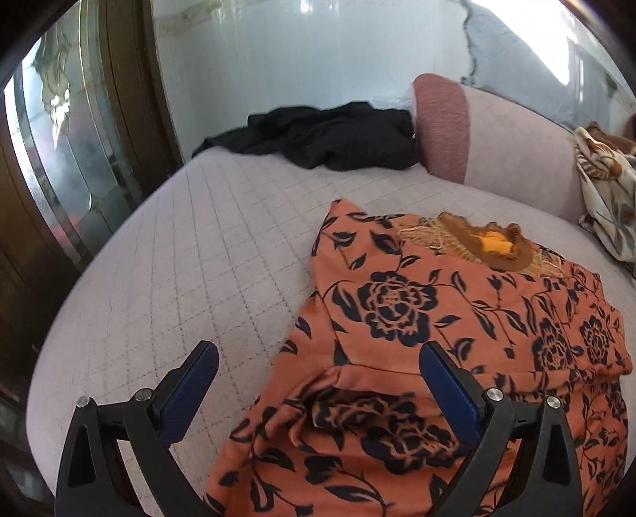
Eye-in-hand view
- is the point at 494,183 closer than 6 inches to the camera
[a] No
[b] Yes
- a
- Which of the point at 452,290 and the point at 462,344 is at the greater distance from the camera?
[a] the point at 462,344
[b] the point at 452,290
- b
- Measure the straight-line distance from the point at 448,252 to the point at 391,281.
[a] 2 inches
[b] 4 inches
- b
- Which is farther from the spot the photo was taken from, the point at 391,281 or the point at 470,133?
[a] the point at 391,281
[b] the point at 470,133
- b
